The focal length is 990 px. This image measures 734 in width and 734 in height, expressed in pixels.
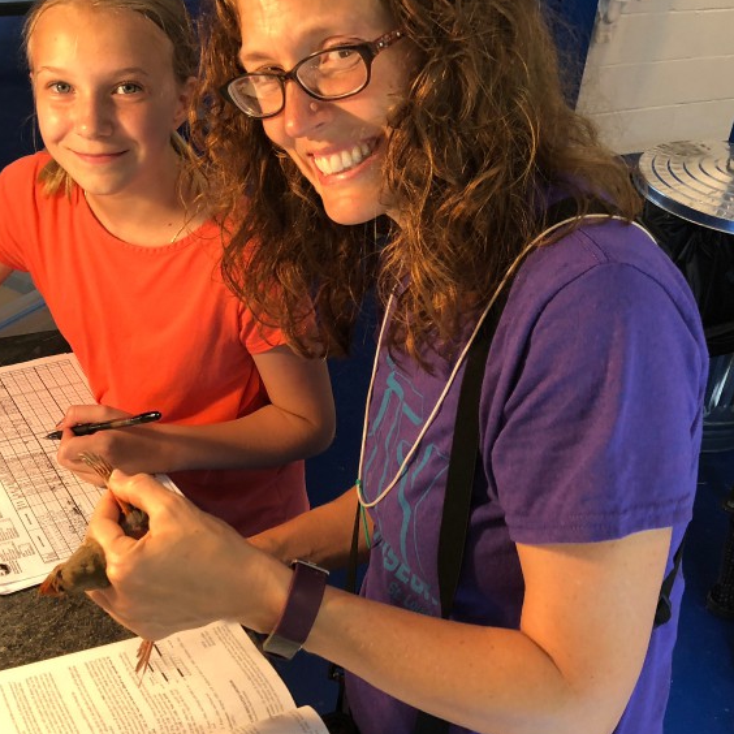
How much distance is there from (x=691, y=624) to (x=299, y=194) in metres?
1.76

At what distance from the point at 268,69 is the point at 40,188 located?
0.76 metres

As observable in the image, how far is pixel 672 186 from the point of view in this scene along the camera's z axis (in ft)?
8.54

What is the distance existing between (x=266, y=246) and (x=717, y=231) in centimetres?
181

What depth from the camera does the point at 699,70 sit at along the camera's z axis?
4.50 m

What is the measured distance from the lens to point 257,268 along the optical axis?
3.65 feet

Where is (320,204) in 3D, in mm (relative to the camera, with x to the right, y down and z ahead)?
(-49, -173, 1058)

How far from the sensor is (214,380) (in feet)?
4.70

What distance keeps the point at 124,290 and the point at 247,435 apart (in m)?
0.28

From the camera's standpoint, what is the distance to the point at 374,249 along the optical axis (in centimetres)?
107

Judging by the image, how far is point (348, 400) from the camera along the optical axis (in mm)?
3014

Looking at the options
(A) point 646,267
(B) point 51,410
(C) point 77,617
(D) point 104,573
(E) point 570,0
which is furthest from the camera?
(E) point 570,0

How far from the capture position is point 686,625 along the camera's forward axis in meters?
2.37

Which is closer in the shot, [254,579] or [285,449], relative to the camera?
[254,579]

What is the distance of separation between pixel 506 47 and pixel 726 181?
79.2 inches

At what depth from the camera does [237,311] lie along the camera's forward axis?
1.37 meters

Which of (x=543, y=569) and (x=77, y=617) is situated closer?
(x=543, y=569)

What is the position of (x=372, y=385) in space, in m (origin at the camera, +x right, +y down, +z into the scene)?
(0.01, 0.02, 1.01)

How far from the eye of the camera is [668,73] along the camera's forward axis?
4.40m

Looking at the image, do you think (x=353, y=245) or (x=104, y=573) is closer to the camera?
(x=104, y=573)

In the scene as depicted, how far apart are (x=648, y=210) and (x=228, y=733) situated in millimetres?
2245

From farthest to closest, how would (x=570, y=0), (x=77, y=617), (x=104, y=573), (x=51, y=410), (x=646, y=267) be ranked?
(x=570, y=0)
(x=51, y=410)
(x=77, y=617)
(x=104, y=573)
(x=646, y=267)

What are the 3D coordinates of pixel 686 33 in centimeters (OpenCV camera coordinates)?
(141, -147, 433)
